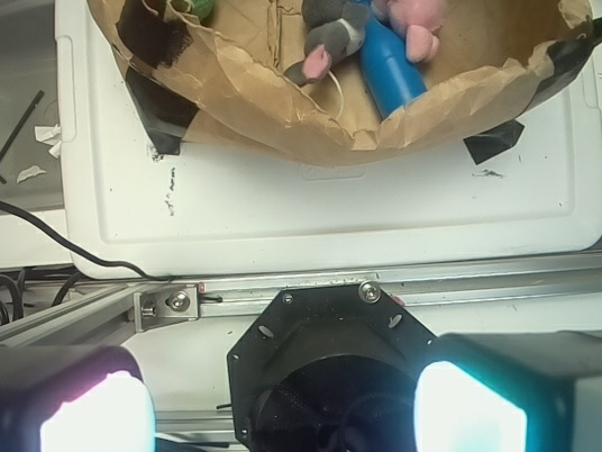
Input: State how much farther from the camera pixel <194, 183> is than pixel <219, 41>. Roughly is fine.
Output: 14 cm behind.
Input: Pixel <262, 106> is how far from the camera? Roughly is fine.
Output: It's about 16 cm away.
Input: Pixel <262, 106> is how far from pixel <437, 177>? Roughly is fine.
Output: Just about 18 cm.
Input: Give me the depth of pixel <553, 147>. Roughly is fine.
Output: It's 29 cm away.
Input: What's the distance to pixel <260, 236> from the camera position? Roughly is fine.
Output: 29 cm.
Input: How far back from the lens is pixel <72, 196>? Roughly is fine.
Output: Looks like 29 cm.
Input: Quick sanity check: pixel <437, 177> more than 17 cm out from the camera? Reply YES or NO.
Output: YES
